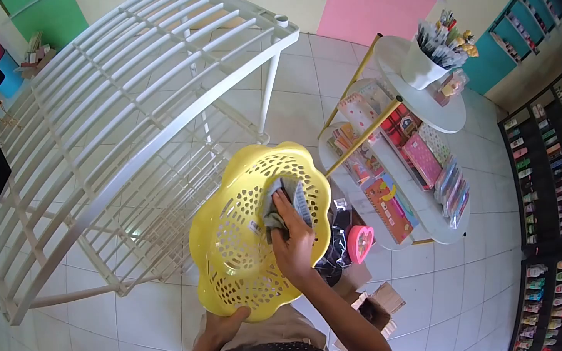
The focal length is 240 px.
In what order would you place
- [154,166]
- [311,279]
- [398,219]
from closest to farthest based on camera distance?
[311,279] < [154,166] < [398,219]

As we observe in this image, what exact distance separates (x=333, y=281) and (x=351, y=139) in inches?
19.39

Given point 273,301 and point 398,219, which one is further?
point 398,219

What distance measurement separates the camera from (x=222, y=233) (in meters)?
0.313

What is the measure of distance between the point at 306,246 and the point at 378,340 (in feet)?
0.634

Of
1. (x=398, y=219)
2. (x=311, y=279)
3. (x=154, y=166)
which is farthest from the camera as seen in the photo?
(x=398, y=219)

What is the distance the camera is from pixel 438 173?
1.913ft

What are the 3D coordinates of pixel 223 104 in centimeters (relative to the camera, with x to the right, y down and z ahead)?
(-11.2, -14.3, 44.9)

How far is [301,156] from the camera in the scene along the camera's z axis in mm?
342

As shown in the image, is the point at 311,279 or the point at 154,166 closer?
the point at 311,279

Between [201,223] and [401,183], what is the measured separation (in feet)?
1.833

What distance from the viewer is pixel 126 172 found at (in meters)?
0.376

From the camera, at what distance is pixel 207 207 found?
0.748 feet

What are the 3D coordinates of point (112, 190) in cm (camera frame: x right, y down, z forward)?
(-31.2, 2.3, 36.0)

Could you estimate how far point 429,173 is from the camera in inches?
22.72

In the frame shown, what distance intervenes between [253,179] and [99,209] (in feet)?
0.985

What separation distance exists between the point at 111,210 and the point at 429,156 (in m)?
0.792

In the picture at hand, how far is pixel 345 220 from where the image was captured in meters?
0.751

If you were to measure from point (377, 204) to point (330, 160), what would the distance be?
0.259m

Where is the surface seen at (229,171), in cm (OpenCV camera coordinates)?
(-5.4, -0.5, 24.9)

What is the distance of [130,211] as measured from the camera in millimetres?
364

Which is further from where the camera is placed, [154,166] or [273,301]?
[154,166]

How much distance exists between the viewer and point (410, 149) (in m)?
0.580
